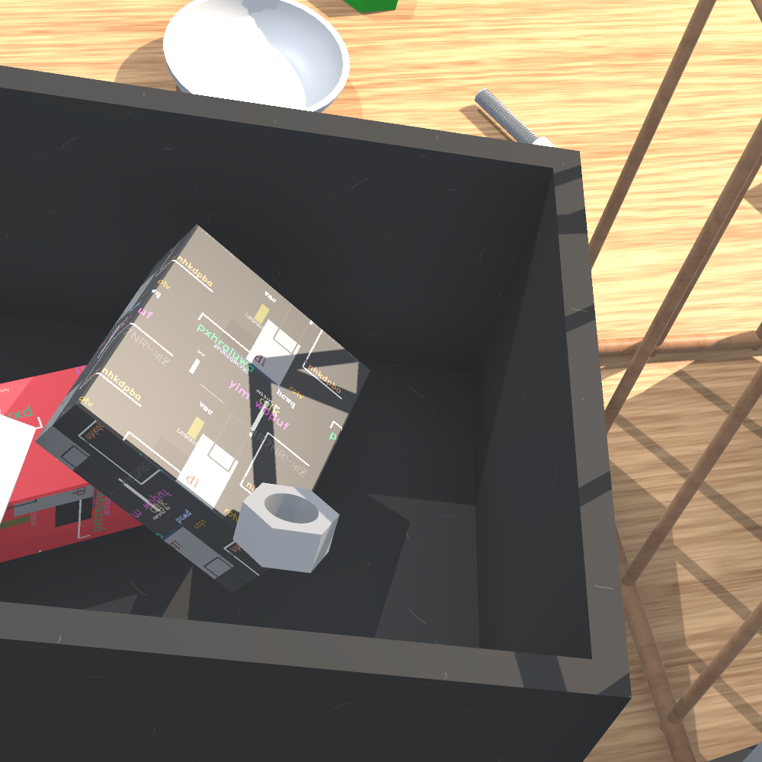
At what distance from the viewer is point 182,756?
423mm

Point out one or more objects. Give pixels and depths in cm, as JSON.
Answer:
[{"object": "box", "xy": [205, 404], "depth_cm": 46.5}, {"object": "nut", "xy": [286, 527], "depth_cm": 43.1}]

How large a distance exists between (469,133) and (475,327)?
0.468 feet

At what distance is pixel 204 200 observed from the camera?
1.691ft

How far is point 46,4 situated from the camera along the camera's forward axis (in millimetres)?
677

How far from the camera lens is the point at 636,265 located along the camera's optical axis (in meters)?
0.650

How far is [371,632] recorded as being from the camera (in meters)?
0.517

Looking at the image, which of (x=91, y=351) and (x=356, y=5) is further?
(x=356, y=5)

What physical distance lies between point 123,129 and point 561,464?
0.590 feet

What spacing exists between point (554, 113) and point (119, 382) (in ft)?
1.054

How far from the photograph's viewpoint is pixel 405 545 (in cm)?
54.1

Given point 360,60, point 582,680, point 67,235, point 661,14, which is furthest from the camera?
point 661,14

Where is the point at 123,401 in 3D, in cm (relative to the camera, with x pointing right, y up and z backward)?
(-7.7, -0.6, -44.6)

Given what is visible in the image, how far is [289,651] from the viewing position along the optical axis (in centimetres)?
37.8

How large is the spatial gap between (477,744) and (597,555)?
62 millimetres

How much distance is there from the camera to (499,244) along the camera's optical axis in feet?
1.745

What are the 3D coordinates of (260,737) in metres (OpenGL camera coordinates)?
(-0.033, -0.098, -0.412)

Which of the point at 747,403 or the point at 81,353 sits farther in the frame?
the point at 81,353
